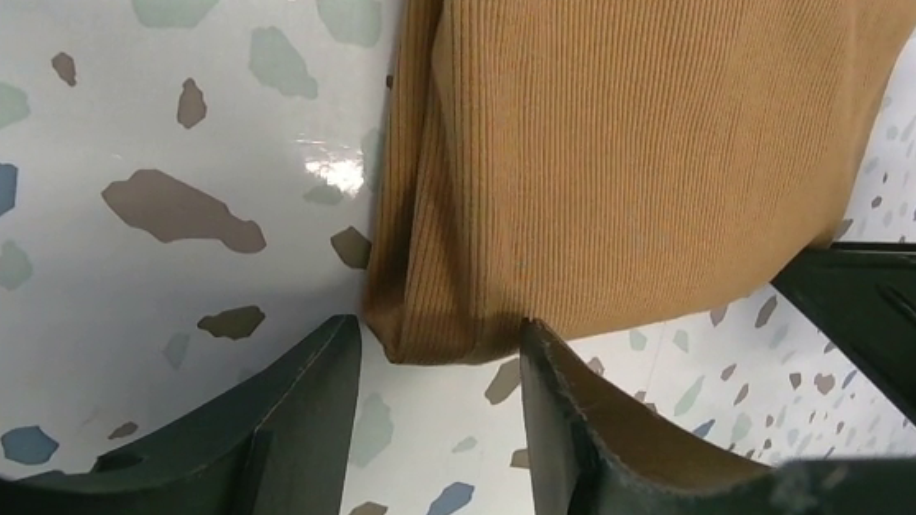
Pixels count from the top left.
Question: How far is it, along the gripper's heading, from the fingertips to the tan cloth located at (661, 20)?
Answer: 5.5cm from the fingertips.

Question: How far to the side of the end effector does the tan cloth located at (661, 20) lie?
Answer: Roughly 5.3cm to the right.

